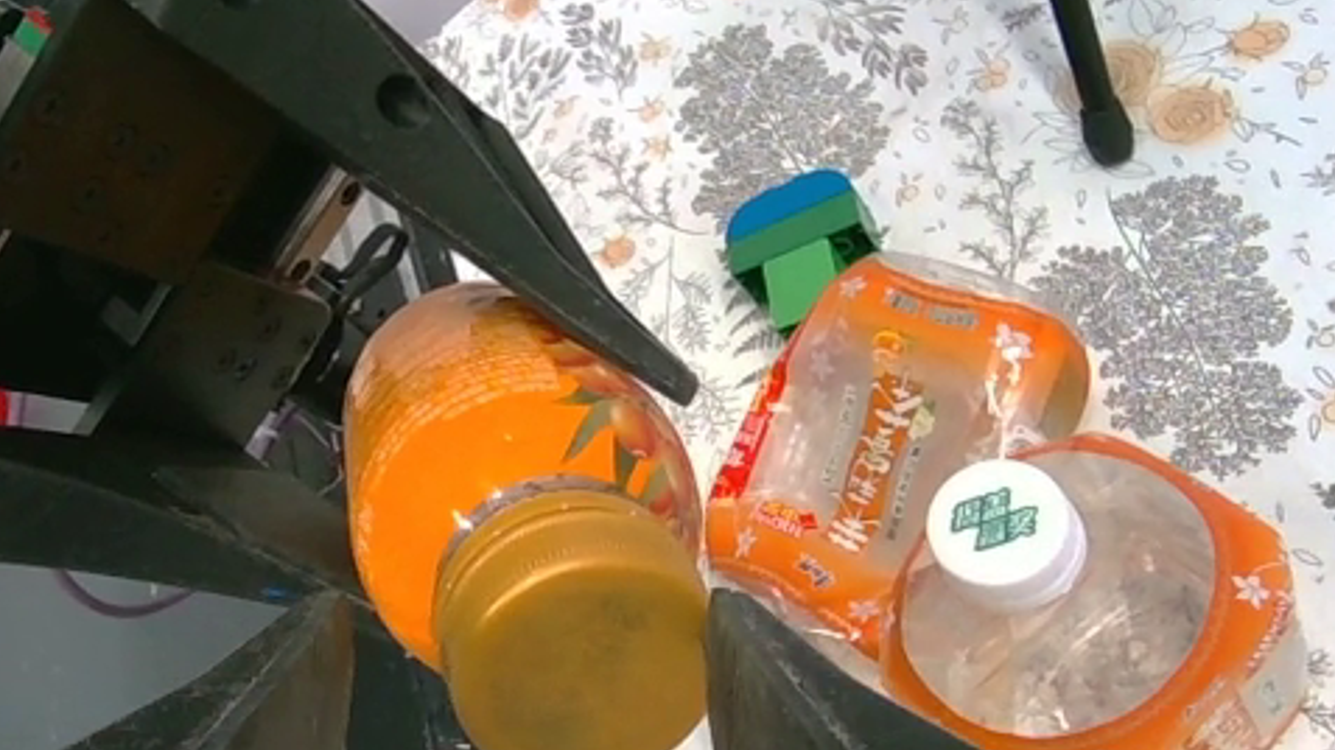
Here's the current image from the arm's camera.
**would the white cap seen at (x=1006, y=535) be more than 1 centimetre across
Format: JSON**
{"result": true}

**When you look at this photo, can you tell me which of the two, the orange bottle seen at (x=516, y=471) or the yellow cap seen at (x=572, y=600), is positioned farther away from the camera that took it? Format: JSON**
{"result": "orange bottle"}

